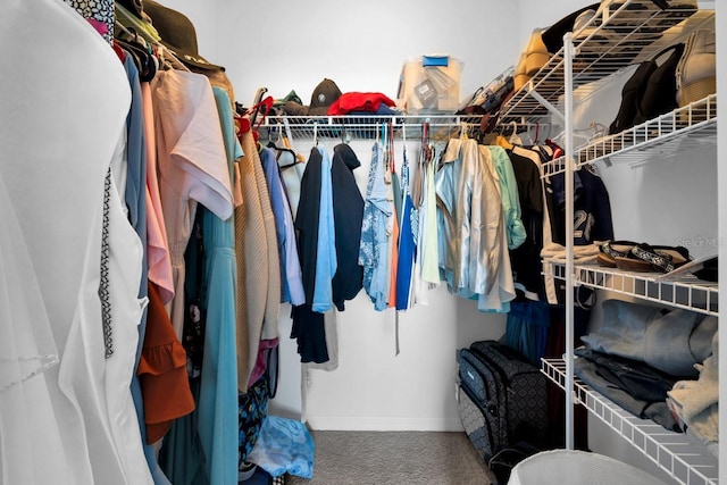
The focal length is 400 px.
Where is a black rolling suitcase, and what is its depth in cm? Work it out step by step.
Pixel: (501, 400)
Endpoints: (483, 341), (523, 457)
Span in the image = √((523 - 483)² + (457 - 341)²) = 123 px
Real span ≈ 50.2 cm
Depth = focal length · real span / span in the image = 400 · 50.2 / 123 = 163.3 cm
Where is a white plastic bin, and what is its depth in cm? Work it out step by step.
Pixel: (429, 84)
Endpoints: (397, 103), (461, 66)
Span in the image = √((461 - 397)² + (103 - 66)²) = 74 px
Real span ≈ 32.6 cm
Depth = focal length · real span / span in the image = 400 · 32.6 / 74 = 176.2 cm
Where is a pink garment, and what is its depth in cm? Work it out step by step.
Pixel: (187, 166)
Endpoints: (181, 339), (187, 73)
Span in the image = √((187 - 181)² + (339 - 73)²) = 266 px
Real span ≈ 65.9 cm
Depth = focal length · real span / span in the image = 400 · 65.9 / 266 = 99.1 cm
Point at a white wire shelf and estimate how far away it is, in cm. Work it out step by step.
Pixel: (369, 126)
Endpoints: (258, 128), (481, 122)
Span in the image = √((481 - 258)² + (128 - 122)²) = 223 px
Real span ≈ 101.4 cm
Depth = focal length · real span / span in the image = 400 · 101.4 / 223 = 181.9 cm
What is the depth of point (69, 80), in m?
0.640
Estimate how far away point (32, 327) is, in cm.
57.1
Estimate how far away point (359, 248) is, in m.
1.625
